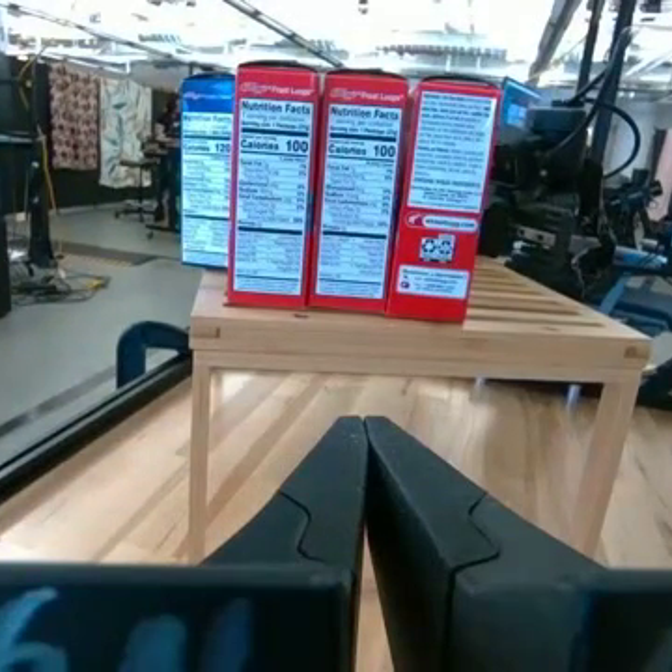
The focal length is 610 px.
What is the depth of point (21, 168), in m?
4.040
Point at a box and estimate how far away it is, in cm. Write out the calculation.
Pixel: (366, 94)
Edges: (344, 309), (368, 71)
Span in pixels = √((368 − 344)² + (309 − 71)²) = 239 px
Physical span ≈ 11.8 cm
Depth = focal length × physical span / span in pixels = 610 × 11.8 / 239 = 30.1 cm
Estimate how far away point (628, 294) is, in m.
2.880
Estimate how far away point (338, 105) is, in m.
0.293
